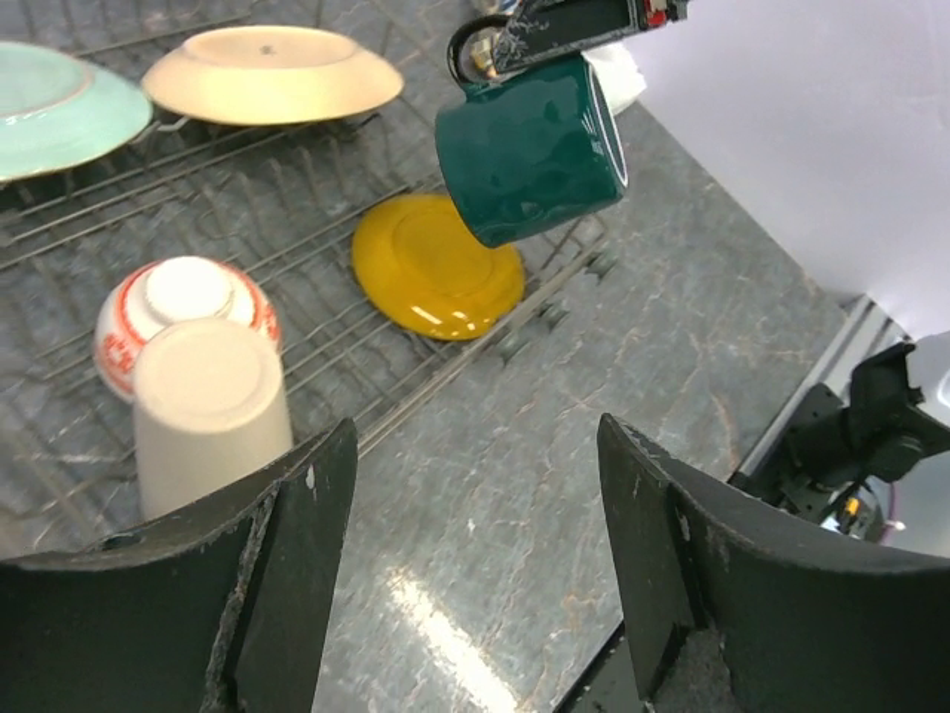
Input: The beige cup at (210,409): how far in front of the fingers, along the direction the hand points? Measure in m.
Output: Roughly 0.058 metres.
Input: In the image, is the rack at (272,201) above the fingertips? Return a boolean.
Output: True.
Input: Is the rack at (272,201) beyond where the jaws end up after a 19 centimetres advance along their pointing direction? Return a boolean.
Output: True
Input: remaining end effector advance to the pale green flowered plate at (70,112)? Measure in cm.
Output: About 27.4 centimetres along the axis.
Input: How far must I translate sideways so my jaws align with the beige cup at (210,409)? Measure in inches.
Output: It comes to 4.5 inches left.
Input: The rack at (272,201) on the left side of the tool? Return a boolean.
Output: True
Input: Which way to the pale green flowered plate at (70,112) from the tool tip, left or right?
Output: Left, no doubt.
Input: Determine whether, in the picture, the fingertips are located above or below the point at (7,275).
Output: In the picture, the fingertips are below the point at (7,275).
